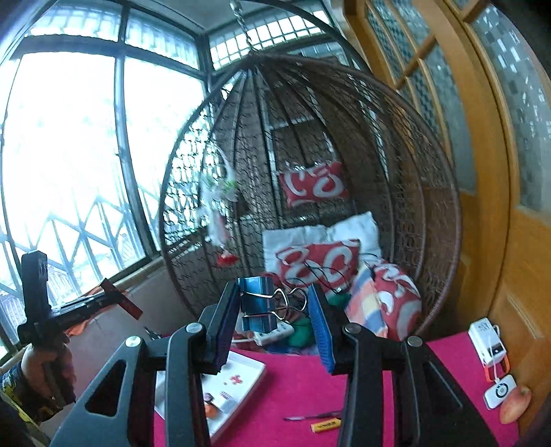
When the blue binder clip at <257, 302> and the wicker hanging chair at <378, 144> are compared by camera distance, the farther is the wicker hanging chair.
When point <274, 409> and point <342, 173> are compared by camera distance, the farther is point <342, 173>.
When point <227, 313> and point <170, 123> are compared by camera distance, the farther is point <170, 123>.
When point <122, 357> and point <167, 112> are compared by camera distance, the farther is point <167, 112>.
Point <274, 409> lies at a distance from the blue binder clip at <257, 302> of about 18.9 inches.
From the viewpoint of this photo, point <295, 146> is 38.5 inches away.
